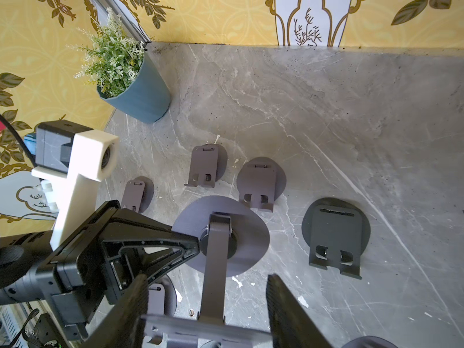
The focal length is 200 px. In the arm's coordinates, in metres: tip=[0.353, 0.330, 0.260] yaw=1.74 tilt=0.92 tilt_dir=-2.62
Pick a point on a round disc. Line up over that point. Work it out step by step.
Round disc: at (201, 210)
Spot straight below the gripper: (270, 268)
Error right in the picture ≈ -0.026 m
Error up in the picture ≈ 0.047 m
Picture right, in the arm's axes = (cos(yaw), sin(yaw)) = (cos(1.74), sin(1.74)) = (-0.168, 0.986)
Picture up, in the arm's axes = (-sin(yaw), cos(yaw)) = (-0.986, -0.168)
Move = error right × picture right + error up × picture up = -0.026 × (-0.168, 0.986) + 0.047 × (-0.986, -0.168) = (-0.042, -0.034) m
Target = tip + move = (0.353, 0.330) + (-0.042, -0.034) = (0.311, 0.296) m
Length of the move = √((-0.042)² + (-0.034)²) = 0.054 m
Lined up to begin with (within 0.02 m)? 0.054 ≥ 0.02, so no
